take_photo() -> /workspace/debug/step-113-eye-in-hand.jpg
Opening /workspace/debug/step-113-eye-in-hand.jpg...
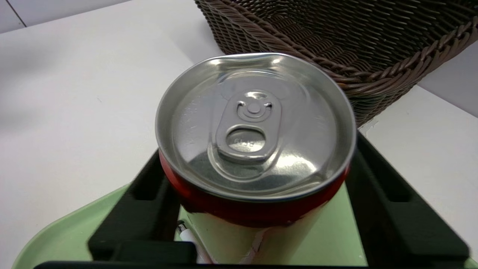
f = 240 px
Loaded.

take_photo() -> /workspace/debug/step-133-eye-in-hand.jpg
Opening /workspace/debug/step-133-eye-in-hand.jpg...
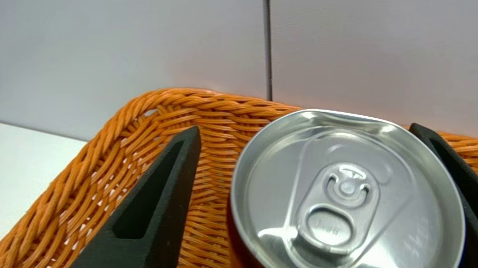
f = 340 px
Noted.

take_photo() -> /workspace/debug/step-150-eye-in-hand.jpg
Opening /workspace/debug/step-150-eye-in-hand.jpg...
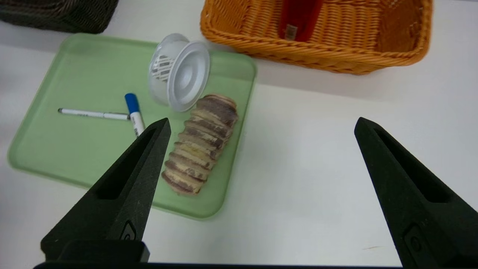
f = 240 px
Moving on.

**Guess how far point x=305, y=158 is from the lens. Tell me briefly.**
That's 0.352 m.

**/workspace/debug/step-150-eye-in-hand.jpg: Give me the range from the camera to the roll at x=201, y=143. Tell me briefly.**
The camera is 0.332 m from the roll at x=201, y=143.

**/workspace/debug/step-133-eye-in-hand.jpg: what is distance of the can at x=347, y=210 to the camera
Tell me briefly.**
Approximately 0.076 m.

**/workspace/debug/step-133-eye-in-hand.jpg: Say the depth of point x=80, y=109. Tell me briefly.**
I'd estimate 0.303 m.

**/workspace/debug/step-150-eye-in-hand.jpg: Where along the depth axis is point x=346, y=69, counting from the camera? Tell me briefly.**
Depth: 0.366 m.

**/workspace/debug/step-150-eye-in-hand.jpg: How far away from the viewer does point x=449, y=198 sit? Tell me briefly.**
Somewhere near 0.074 m.

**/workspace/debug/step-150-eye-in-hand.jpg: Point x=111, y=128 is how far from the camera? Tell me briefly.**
Point x=111, y=128 sits about 0.402 m away.

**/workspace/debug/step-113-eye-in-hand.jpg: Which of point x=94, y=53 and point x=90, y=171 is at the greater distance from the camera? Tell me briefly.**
Point x=94, y=53 lies farther out.

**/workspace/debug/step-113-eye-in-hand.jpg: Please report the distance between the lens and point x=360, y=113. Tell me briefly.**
I'd estimate 0.202 m.

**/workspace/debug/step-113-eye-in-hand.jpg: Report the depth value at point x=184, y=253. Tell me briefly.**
The camera is 0.056 m from point x=184, y=253.

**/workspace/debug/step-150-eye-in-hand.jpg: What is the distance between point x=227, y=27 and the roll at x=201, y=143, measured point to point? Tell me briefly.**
Approximately 0.198 m.

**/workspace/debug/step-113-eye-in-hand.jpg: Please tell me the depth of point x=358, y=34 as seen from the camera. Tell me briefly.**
Somewhere near 0.311 m.

